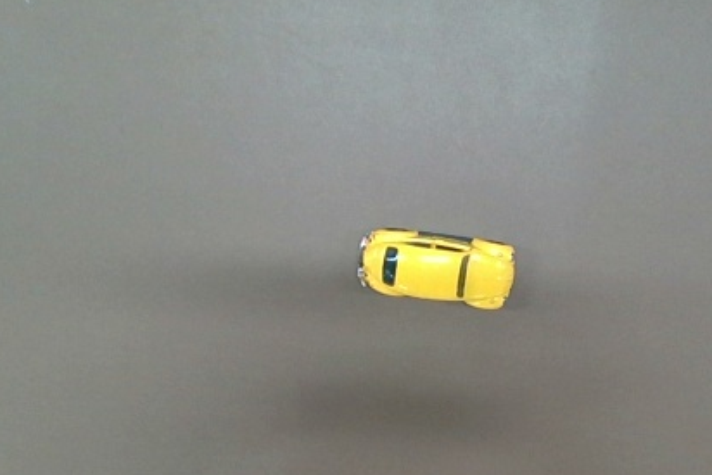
### For a 3.6 centimeters opening, is the yellow beetle car at x=401, y=261 narrow enough?
No.

### Work out how far the yellow beetle car at x=401, y=261 is from the camera's viewpoint. Use centimetres. Use a full sentence.
In this image, the depth of the yellow beetle car at x=401, y=261 is roughly 45.2 centimeters.

### From the image, estimate how long the yellow beetle car at x=401, y=261 really is. Use centimetres. Use a full sentence.
The longest measurement of the yellow beetle car at x=401, y=261 is around 10.6 centimeters.

